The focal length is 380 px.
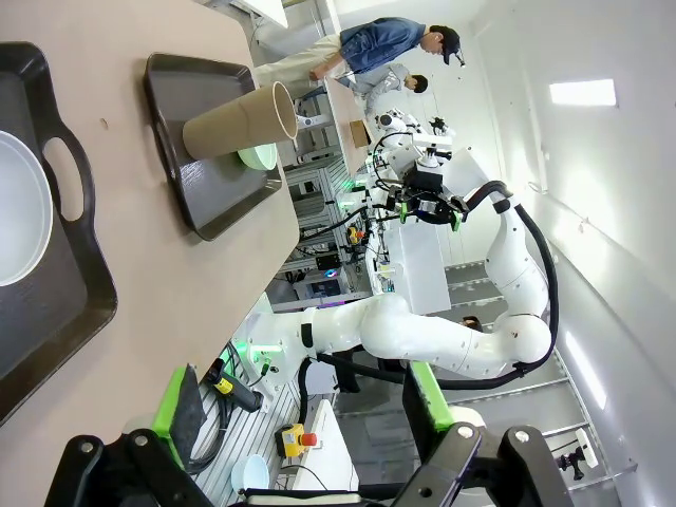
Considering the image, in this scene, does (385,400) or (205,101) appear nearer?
(205,101)

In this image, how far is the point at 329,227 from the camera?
2.39 metres

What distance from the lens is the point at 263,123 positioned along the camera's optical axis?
491 millimetres

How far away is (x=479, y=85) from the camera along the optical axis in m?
4.13

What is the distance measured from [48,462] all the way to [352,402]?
4.10 meters

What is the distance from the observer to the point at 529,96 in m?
3.25

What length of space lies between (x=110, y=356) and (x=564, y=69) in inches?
133.09

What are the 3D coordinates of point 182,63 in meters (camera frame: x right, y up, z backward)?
(-0.234, 0.313, -0.521)

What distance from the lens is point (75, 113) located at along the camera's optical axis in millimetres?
333

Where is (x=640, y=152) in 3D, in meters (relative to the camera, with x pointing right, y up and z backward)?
(1.942, 0.681, -1.765)

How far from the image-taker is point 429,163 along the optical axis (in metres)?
0.71

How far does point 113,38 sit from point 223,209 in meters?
0.33

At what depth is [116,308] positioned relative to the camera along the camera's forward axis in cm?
33.9

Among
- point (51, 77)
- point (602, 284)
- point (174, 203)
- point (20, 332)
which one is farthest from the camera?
point (602, 284)

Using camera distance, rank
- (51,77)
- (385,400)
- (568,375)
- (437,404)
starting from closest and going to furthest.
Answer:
(437,404) < (51,77) < (568,375) < (385,400)

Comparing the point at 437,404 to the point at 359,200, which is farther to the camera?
the point at 359,200

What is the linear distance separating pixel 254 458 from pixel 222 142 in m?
0.65

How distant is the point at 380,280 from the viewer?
2.63 m

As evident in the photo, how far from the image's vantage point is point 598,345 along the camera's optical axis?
8.998 ft

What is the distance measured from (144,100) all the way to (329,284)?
3.03 metres

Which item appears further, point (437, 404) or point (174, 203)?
point (174, 203)

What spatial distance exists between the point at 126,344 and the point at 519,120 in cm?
438.2

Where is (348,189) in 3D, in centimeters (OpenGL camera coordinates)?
(12.7, 51.0, -268.4)
